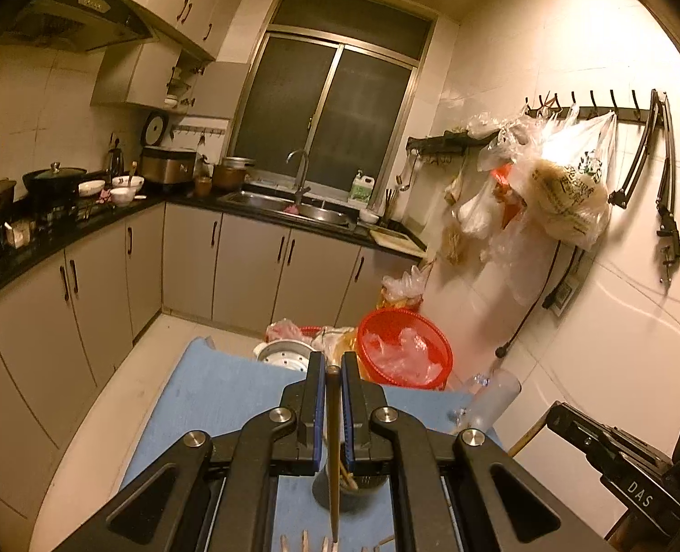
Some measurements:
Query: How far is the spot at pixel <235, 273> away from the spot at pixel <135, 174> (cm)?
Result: About 86.6 cm.
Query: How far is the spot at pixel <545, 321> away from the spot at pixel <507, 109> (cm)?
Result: About 87.0 cm.
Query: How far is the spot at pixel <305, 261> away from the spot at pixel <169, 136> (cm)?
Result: About 140.3 cm.
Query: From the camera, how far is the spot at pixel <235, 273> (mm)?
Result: About 1453 mm.
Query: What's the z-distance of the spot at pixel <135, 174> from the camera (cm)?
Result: About 119.7 cm.
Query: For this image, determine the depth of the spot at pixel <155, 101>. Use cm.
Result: About 107.2 cm.
